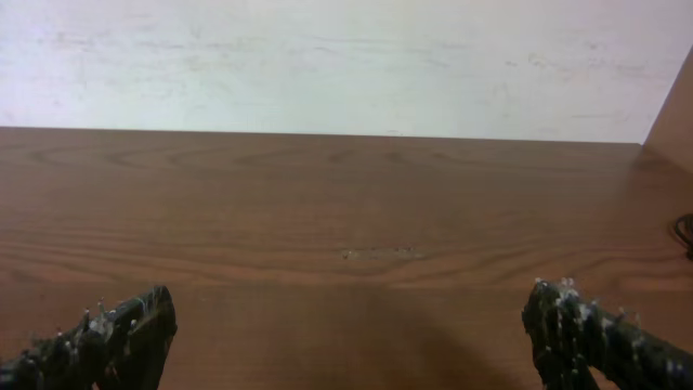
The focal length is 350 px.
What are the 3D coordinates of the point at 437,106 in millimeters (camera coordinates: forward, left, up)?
(593, -160, 146)

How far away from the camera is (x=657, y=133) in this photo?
605 millimetres

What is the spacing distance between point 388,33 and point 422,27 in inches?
2.07

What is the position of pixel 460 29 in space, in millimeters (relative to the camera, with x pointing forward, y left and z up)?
(531, -178, 248)

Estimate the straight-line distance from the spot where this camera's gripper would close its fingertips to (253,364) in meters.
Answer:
0.195

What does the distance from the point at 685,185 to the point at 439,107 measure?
0.373 meters

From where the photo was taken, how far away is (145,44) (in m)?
0.532

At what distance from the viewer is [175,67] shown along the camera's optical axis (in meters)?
0.551

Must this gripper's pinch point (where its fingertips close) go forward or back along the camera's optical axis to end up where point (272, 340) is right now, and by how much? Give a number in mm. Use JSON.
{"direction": "forward", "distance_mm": 177}

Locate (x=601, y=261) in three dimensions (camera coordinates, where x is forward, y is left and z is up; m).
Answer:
(0.362, -0.268, -0.071)

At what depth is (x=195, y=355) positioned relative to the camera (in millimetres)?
258

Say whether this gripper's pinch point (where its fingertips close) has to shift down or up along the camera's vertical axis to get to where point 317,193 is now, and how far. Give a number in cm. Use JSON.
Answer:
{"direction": "up", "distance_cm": 3.5}

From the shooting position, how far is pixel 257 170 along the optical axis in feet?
1.642

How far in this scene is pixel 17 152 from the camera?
0.522 m

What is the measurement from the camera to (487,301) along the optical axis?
0.311 metres

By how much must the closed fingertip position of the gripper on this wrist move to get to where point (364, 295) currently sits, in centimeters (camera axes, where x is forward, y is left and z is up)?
(21.9, -1.9, -5.6)

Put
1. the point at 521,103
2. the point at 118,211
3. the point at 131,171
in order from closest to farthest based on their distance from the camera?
the point at 118,211 < the point at 131,171 < the point at 521,103

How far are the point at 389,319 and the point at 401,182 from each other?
230 mm

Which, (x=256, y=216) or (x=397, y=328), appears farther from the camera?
(x=256, y=216)

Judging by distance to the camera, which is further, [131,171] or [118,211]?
[131,171]

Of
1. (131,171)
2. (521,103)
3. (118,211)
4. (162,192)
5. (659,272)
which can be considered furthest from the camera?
(521,103)

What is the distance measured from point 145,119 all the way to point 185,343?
460 mm

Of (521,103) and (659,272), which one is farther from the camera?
(521,103)

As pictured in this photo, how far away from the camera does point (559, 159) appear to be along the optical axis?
0.563 meters

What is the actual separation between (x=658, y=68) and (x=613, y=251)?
1.292 ft

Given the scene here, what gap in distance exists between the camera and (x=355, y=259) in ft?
1.155

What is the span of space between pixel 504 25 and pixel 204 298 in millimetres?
550
